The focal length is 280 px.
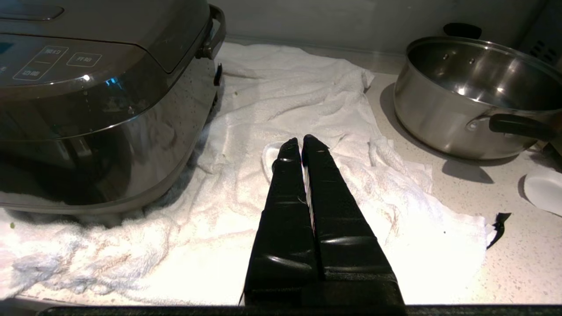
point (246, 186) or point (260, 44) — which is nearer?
point (246, 186)

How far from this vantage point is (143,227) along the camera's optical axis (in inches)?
12.28

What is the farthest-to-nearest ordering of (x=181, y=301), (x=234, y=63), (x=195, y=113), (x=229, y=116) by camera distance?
(x=234, y=63), (x=229, y=116), (x=195, y=113), (x=181, y=301)

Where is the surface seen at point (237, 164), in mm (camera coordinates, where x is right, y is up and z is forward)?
(-62, -5, 397)

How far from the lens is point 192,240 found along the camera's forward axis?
0.315 meters

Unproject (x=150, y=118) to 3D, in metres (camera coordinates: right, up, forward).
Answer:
(-0.114, 0.037, 0.246)

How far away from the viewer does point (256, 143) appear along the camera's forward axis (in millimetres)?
429

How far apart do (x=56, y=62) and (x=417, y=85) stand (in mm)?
432

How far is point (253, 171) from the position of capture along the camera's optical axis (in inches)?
15.27

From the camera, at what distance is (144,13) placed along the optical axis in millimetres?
268

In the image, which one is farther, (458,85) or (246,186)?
(458,85)

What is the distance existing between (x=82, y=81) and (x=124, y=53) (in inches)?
1.58

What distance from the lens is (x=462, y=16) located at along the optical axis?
1.858ft

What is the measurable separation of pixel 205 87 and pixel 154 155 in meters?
0.131

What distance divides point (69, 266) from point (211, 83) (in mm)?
265

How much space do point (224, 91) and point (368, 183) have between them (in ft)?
1.050

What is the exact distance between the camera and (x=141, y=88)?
231mm

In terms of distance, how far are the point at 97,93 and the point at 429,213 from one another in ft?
1.182

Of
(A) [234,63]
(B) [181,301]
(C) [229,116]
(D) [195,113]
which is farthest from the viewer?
(A) [234,63]

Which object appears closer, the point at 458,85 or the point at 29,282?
the point at 29,282

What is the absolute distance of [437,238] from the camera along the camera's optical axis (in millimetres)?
331

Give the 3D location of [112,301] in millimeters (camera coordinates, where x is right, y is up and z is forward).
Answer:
(-166, -136, 275)

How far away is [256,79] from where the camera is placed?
1.819 feet
